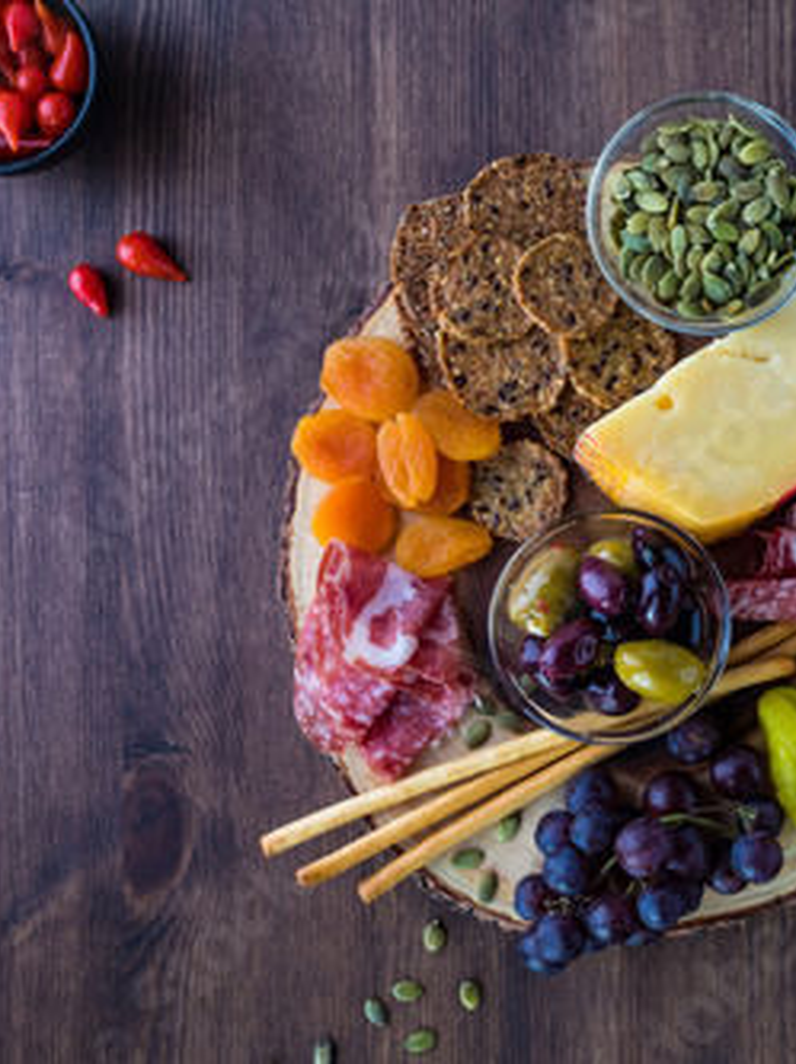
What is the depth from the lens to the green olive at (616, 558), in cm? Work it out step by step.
Edges: (589, 547), (639, 578)
Real span parallel to the image plane: about 2.3 cm
Span in pixels = sqrt((639 - 589)^2 + (578 - 547)^2) = 59 px
Focal length: about 2000 px
Depth = focal length * real span / span in pixels = 2000 * 2.3 / 59 = 78.0 cm
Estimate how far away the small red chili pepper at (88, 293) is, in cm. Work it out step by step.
Edges: (73, 267), (109, 314)
Real span parallel to the image plane: about 2.5 cm
Span in pixels = sqrt((109 - 73)^2 + (314 - 267)^2) = 59 px
Depth = focal length * real span / span in pixels = 2000 * 2.5 / 59 = 84.7 cm
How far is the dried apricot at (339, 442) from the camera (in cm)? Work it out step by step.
Edges: (290, 446), (376, 446)
Real span parallel to the image plane: about 3.5 cm
Span in pixels = 376 - 290 = 86 px
Depth = focal length * real span / span in pixels = 2000 * 3.5 / 86 = 81.4 cm
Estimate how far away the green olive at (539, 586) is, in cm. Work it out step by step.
Edges: (574, 550), (521, 628)
Real span parallel to the image plane: about 3.7 cm
Span in pixels = sqrt((574 - 521)^2 + (628 - 550)^2) = 94 px
Depth = focal length * real span / span in pixels = 2000 * 3.7 / 94 = 78.7 cm
